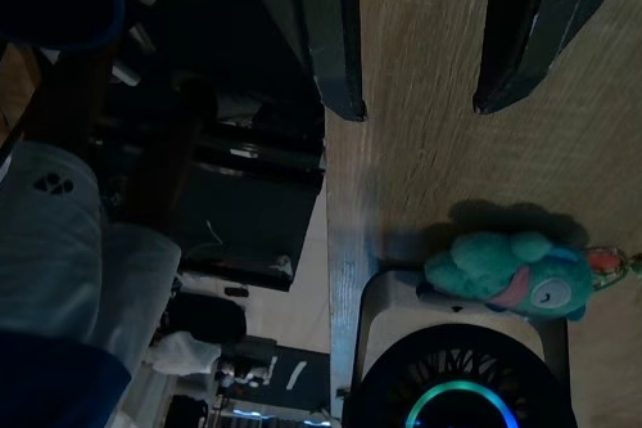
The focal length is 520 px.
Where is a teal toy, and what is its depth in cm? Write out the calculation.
Location: (524, 274)
Endpoints: (436, 256), (592, 286)
Apparent size = sqrt((592 - 436)^2 + (286 - 256)^2) = 159 px
Actual size ≈ 8.7 cm
Depth = focal length * actual size / apparent size = 520 * 8.7 / 159 = 28.5 cm
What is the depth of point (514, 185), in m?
0.259
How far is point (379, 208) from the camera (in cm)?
28.7
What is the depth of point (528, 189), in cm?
26.0
